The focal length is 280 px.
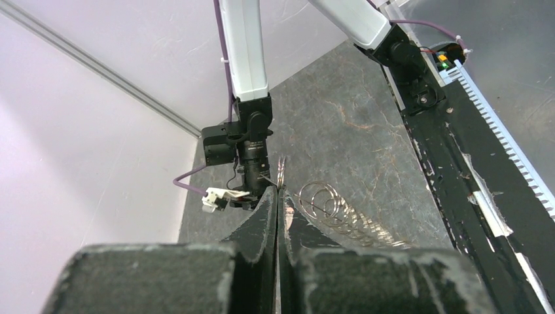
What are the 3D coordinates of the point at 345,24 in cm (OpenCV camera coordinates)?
(10.3, -21.7, 45.8)

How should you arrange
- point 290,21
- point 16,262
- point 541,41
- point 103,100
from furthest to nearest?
point 103,100 > point 290,21 > point 16,262 > point 541,41

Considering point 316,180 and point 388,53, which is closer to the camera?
point 388,53

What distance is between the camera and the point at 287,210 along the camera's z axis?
11.0 cm

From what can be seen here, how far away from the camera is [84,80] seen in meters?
0.851

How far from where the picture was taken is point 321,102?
74.1 centimetres

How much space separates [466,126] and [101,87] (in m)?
0.989

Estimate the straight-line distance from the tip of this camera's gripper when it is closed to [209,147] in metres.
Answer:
0.369

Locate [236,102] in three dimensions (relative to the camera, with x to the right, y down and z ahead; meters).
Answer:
(-0.074, -0.091, 0.460)

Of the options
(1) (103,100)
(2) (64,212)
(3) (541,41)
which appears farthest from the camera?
(1) (103,100)

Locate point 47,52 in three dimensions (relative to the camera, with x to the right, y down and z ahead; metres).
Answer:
(-0.666, -0.301, 0.795)

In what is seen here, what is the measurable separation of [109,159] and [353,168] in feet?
2.264

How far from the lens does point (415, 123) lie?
53.5 cm

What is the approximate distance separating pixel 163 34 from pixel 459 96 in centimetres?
78.1

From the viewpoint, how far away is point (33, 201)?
63.8 centimetres

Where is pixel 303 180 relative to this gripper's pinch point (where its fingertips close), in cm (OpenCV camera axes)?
(5.1, 3.2, 49.9)

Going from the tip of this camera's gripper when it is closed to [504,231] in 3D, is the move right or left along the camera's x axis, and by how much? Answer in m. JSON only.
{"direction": "right", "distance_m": 0.296}

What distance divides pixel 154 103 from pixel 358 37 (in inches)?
31.10

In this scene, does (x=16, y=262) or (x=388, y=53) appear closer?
(x=388, y=53)

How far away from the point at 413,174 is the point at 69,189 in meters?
0.793

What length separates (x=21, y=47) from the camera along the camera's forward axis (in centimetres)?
74.6

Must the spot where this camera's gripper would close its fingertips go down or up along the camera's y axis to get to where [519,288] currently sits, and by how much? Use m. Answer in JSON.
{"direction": "down", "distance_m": 0.139}

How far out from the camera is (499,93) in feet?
1.518

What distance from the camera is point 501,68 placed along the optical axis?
48.1cm

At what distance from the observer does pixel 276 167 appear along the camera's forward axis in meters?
0.733

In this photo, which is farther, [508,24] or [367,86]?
[367,86]

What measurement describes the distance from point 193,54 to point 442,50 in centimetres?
68.4
